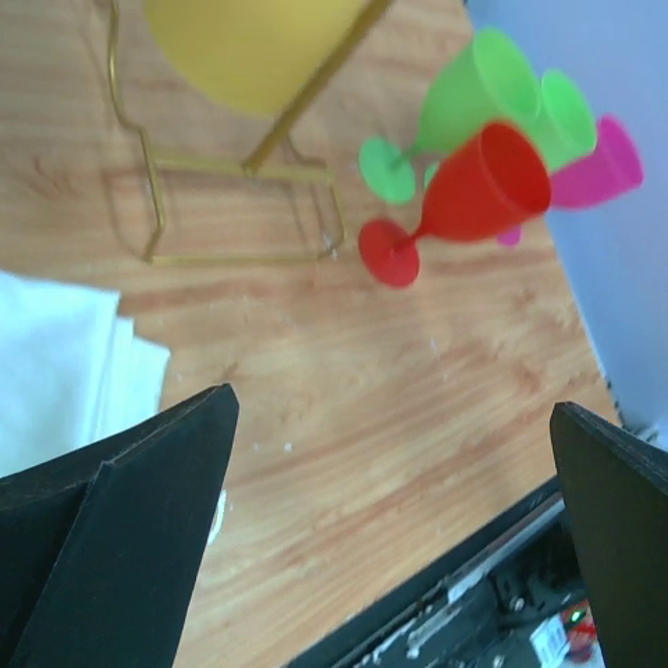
Input: Left or right: where is the white cloth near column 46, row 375 relative to the jaws?
Output: left
Input: How far should I advance the hand so its fingertips are level with the white cloth, in m?
Output: 0.096 m
